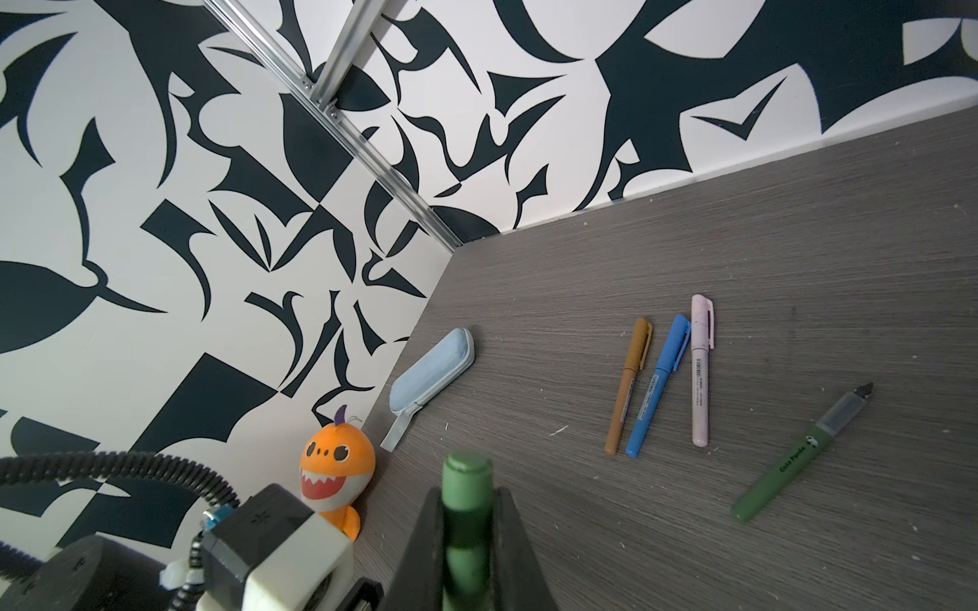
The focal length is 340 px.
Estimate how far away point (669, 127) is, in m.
0.436
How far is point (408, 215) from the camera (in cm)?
81.7
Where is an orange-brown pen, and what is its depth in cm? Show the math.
Location: (643, 327)
Opposite edges: (612, 455), (646, 320)
Size in the image = √((646 − 612)² + (455 − 320)²) = 139 px
Real size ≈ 13.5 cm
Depth = focal length × real size ÷ size in the image = 340 × 13.5 ÷ 139 = 33.0 cm
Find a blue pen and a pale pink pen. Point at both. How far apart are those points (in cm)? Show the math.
Blue pen: pixel (674, 349), depth ≈ 32.9 cm
Pale pink pen: pixel (701, 336), depth ≈ 31.7 cm
Difference in the image plane ≈ 2.2 cm
Depth difference = 32.9 − 31.7 = 1.2 cm
Straight-line distance = √(difference in the image plane² + depth difference²) = √(2.2² + 1.2²) = 2.5 cm
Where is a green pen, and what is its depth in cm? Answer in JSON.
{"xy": [820, 436], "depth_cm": 22.9}
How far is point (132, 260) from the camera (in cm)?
51.9
